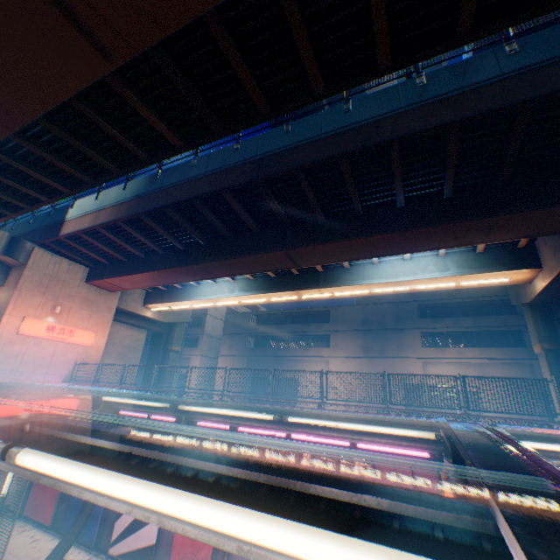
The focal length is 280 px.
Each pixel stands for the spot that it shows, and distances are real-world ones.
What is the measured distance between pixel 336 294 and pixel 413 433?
1515 cm

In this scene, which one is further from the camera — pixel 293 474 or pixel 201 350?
pixel 201 350

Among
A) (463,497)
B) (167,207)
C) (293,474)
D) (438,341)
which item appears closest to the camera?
(293,474)

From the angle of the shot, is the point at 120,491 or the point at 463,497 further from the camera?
the point at 463,497

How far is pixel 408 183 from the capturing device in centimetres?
1134

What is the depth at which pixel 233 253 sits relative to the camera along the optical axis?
15.2 metres

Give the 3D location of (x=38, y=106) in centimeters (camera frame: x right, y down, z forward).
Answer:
(-638, -458, 738)

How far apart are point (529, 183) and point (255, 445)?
14570mm

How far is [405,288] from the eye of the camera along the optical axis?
666 inches

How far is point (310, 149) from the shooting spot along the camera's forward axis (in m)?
10.8

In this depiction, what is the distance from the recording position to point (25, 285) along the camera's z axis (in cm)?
1730

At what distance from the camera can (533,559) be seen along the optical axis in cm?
55

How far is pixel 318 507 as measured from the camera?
41.6 inches

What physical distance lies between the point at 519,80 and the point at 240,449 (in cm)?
1541

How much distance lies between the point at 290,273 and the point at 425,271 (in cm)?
839

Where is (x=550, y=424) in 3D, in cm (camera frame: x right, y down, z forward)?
(794, 425, 821)

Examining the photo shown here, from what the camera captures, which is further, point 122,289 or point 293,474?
point 122,289

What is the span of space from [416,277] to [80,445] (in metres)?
16.9

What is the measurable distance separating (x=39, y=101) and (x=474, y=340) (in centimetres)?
3363

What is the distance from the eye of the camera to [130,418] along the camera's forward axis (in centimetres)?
703

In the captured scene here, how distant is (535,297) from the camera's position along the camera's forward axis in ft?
48.8

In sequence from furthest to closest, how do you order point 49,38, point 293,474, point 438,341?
point 438,341, point 49,38, point 293,474

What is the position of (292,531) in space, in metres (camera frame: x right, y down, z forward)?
(0.04, 0.76, 0.85)
